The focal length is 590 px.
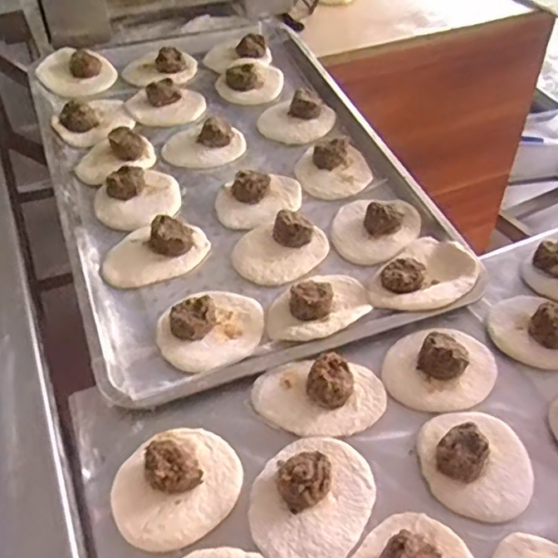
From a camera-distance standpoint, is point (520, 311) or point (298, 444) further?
point (520, 311)

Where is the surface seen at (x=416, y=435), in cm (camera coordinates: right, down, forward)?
(11.3, 12.9, 48.9)

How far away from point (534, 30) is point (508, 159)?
30.7 centimetres

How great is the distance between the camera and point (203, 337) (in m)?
0.55

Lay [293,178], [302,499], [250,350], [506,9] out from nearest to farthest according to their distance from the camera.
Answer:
[302,499] → [250,350] → [293,178] → [506,9]

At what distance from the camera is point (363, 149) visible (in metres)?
0.76

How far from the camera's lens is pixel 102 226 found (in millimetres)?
650

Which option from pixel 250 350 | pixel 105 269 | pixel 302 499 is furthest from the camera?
pixel 105 269

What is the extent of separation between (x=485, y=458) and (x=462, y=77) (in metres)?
0.81

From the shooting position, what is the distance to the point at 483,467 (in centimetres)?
46.0

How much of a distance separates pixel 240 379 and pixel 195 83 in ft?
1.59

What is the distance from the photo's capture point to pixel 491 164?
124.7 centimetres

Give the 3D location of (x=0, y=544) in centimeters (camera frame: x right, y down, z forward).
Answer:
(-18.1, 17.2, 38.6)

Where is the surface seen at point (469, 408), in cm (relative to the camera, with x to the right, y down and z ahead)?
(16.1, 11.0, 50.1)

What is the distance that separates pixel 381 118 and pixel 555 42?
41.86 inches

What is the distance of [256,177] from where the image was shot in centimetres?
66.8

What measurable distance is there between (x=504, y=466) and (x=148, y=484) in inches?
10.85

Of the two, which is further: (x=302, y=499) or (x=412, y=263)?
(x=412, y=263)

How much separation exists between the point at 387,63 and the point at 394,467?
2.485 ft

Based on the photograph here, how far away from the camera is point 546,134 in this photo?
5.668 ft

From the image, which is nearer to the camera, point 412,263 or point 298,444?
point 298,444

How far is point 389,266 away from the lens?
593 mm

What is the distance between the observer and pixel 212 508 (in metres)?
0.44
